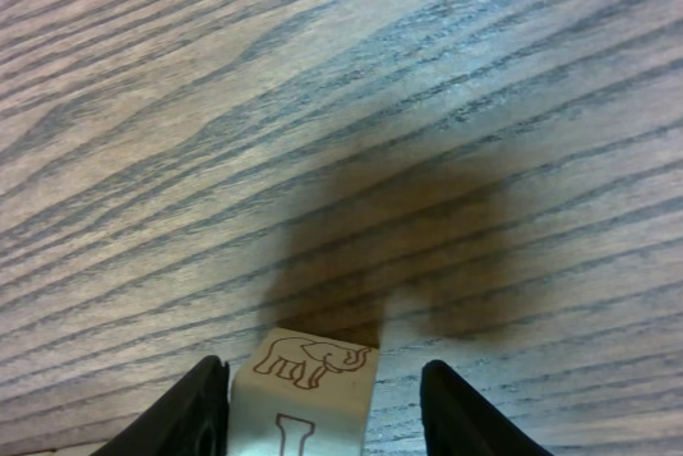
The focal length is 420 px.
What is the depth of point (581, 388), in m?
0.10
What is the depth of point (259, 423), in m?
0.09
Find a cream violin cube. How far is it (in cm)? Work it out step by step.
Position in the image: (304, 381)
Opposite edges: (231, 389), (367, 413)
Size in the image = sqrt((367 - 231)^2 + (413 - 389)^2) = 138 px
Real size ≈ 2.9 cm
Distance from the camera = focal length * real size / size in the image = 420 * 2.9 / 138 = 8.8 cm
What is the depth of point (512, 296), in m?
0.10
